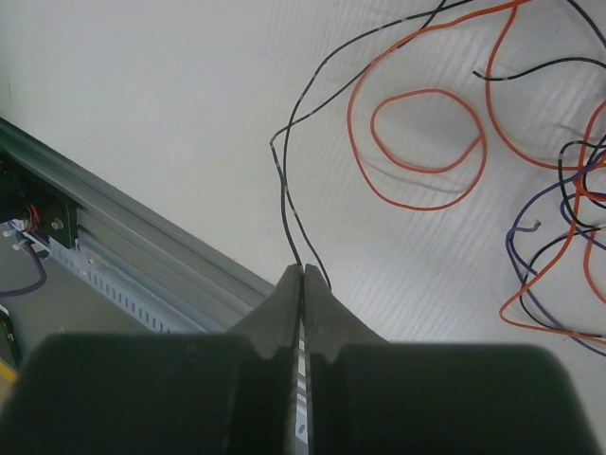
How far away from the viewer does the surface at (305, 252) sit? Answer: I'd estimate 0.292 meters.
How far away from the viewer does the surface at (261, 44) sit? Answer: I'd estimate 0.241 meters.
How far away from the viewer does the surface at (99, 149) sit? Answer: I'd estimate 0.361 meters.
